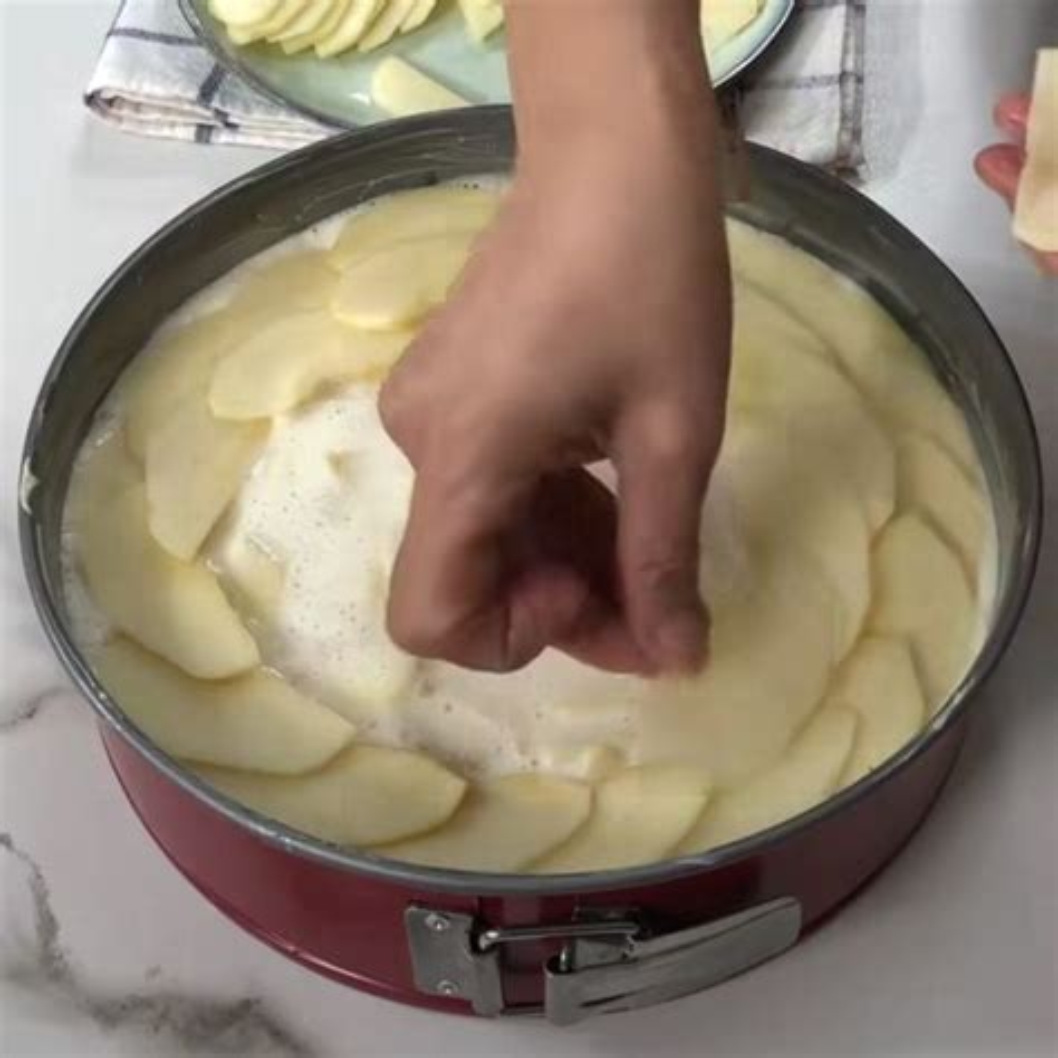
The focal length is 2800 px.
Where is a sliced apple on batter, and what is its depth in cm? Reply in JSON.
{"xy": [351, 795], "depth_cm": 65.1}
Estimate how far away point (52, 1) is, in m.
0.931
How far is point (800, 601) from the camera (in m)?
0.679
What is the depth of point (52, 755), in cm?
72.1
